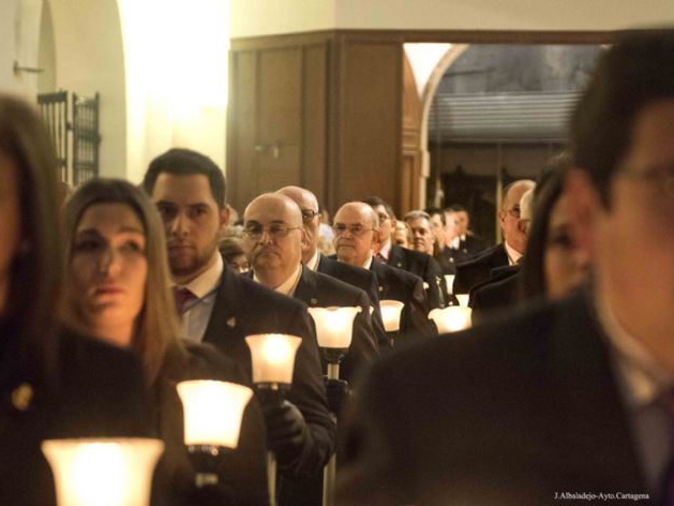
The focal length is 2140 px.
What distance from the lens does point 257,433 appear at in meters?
5.30

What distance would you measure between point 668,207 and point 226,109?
23.0 meters

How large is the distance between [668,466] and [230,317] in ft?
14.0

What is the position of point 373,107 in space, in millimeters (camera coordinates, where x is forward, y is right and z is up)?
(24595, 420, 1672)

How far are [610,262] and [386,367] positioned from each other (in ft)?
1.25

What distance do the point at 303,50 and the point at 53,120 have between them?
13.6 ft

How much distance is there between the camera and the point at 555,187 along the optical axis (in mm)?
5207

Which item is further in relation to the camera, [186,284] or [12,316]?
[186,284]

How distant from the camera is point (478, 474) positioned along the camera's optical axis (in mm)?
2556

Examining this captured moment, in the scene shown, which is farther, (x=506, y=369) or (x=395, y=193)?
(x=395, y=193)

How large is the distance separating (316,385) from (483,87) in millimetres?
34706

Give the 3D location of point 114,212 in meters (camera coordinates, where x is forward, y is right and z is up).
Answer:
(5.30, -0.55, 0.10)

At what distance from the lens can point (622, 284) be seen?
237cm

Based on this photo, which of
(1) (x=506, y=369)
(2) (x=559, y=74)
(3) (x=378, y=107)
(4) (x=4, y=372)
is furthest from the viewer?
(2) (x=559, y=74)

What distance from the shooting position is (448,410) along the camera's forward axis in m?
2.60

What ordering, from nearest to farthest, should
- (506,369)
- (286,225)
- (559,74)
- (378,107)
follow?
1. (506,369)
2. (286,225)
3. (378,107)
4. (559,74)

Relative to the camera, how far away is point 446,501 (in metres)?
2.57

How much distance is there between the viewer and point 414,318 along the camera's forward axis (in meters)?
13.8

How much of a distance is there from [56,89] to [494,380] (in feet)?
68.3

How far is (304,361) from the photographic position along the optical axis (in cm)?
707

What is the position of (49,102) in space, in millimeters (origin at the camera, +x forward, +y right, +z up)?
(20782, -2795, 1465)

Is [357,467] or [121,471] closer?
[357,467]

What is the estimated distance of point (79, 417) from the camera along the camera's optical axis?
3309mm
